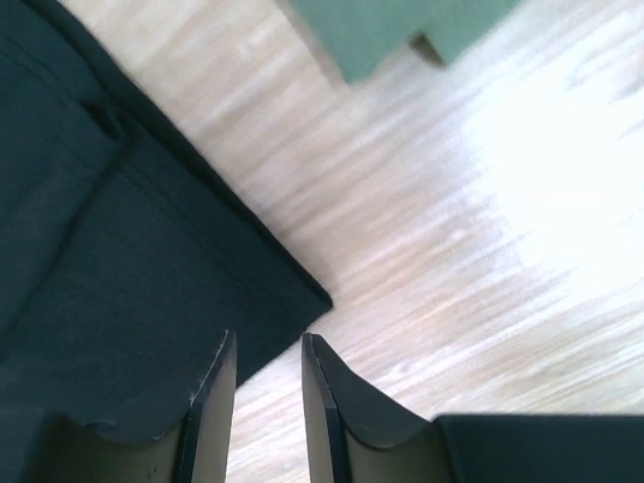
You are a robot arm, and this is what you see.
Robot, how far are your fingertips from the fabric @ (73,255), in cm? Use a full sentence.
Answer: The distance from the fingertips to the fabric @ (73,255) is 10.5 cm.
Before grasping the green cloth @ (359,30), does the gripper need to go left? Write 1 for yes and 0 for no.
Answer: 0
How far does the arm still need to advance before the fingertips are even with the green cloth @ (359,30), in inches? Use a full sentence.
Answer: Along where the gripper points, the separation between its tips and the green cloth @ (359,30) is 2.2 in.
